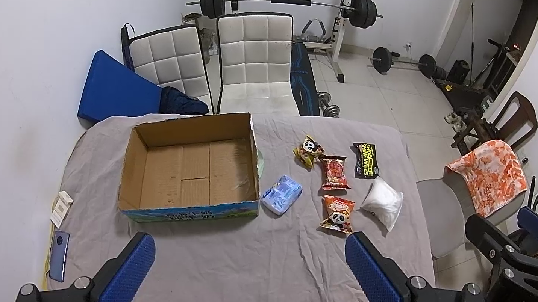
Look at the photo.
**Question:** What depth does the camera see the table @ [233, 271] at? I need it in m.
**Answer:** About 0.492 m from the camera.

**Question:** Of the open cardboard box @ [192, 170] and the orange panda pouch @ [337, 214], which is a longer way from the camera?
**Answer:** Farther: the open cardboard box

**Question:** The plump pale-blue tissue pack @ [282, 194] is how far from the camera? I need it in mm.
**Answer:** 565 mm from the camera.

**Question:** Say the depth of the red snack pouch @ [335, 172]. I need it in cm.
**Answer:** Roughly 60.6 cm.

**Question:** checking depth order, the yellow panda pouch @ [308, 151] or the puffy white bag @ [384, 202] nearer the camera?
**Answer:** The puffy white bag is closer to the camera.

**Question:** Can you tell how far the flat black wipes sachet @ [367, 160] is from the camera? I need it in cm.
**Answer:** The camera is 63.5 cm from the flat black wipes sachet @ [367, 160].

